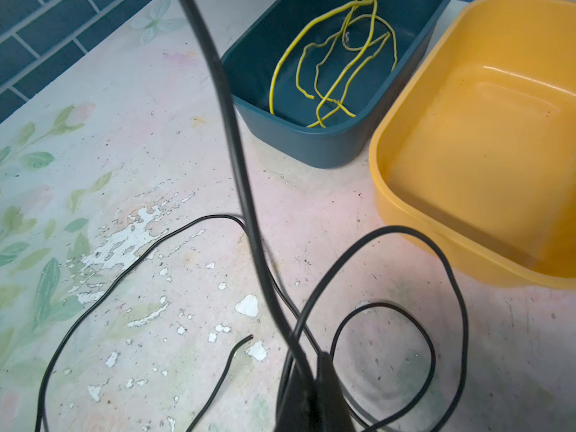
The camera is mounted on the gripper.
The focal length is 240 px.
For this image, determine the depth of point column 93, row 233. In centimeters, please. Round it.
Looks like 29cm.
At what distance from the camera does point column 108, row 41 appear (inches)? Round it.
Somewhere near 18in.
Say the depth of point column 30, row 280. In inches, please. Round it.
Depth: 11in.
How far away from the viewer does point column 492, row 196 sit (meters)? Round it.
0.20m from the camera.
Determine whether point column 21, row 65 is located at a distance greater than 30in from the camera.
no
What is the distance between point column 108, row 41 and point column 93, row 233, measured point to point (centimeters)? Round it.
It's about 35cm.
